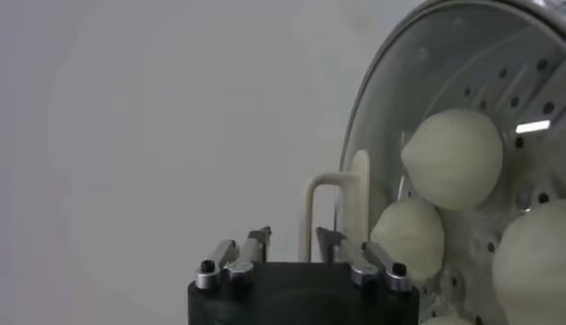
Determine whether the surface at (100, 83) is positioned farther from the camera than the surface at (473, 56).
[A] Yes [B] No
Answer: A
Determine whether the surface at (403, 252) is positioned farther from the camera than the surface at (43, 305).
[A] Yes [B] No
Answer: B
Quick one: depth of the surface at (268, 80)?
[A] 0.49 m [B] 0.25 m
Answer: A
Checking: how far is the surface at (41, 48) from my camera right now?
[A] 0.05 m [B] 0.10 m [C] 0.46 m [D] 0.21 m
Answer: C
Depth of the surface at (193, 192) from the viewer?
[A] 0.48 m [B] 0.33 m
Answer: A
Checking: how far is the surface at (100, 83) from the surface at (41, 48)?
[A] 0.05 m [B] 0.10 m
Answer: B
